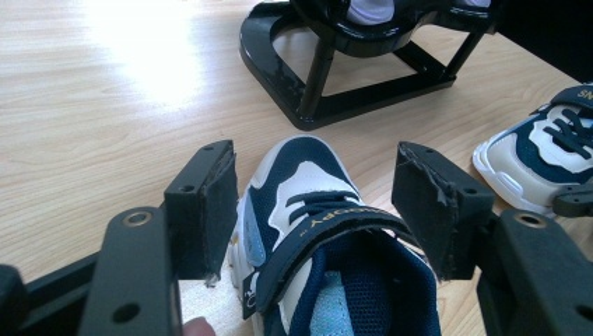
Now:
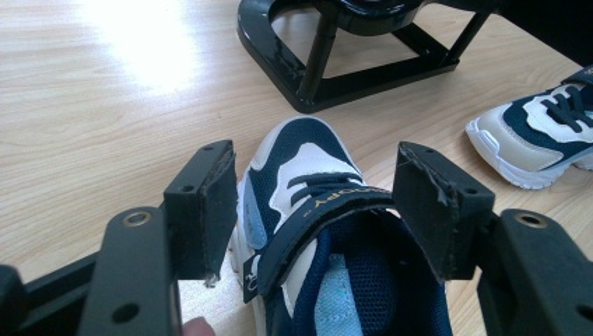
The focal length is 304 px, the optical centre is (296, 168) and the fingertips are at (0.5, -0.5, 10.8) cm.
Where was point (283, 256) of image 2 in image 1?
[281, 274]
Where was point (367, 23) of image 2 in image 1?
[363, 45]
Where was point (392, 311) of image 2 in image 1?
[386, 328]
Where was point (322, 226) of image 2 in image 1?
[317, 245]
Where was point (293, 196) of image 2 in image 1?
[291, 214]
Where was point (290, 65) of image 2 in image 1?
[290, 82]
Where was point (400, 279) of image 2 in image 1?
[394, 296]
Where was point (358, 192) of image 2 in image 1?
[353, 212]
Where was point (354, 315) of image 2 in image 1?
[350, 332]
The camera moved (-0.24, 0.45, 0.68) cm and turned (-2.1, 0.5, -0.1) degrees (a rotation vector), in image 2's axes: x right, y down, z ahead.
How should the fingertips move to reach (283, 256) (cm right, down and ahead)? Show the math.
Match in image 1: (281, 274)
Lens distortion: small
Corrected for the turn = (281, 274) rotated by (2.1, -0.5, 0.1) degrees = (278, 262)
Disparity in y = 262 - 256 = 6 px, too small to triangulate
Depth by eye ≈ 11.8 cm
Right of the camera = (x - centre x) · depth / focal length = (283 - 296) · 11.8 / 304 = -0.5 cm
Down from the camera = (y - centre y) · depth / focal length = (256 - 168) · 11.8 / 304 = 3.4 cm
From the fingertips = (right, down, depth) - fingertips = (-0.5, 3.4, 11.8) - (0.5, -0.5, 10.8) = (-1.0, 3.9, 1.0) cm
Would closing now pinch that exact spot? no
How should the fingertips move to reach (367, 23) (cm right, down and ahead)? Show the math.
Match in image 1: (363, 45)
Lens distortion: small
Corrected for the turn = (363, 45) rotated by (2.1, -0.5, 0.1) degrees = (361, 32)
Disparity in y = 32 - 23 = 9 px, too small to triangulate
Depth by eye ≈ 22.4 cm
Right of the camera = (x - centre x) · depth / focal length = (367 - 296) · 22.4 / 304 = 5.2 cm
Down from the camera = (y - centre y) · depth / focal length = (23 - 168) · 22.4 / 304 = -10.7 cm
From the fingertips = (right, down, depth) - fingertips = (5.2, -10.7, 22.4) - (0.5, -0.5, 10.8) = (4.7, -10.2, 11.6) cm
Would closing now pinch that exact spot? no
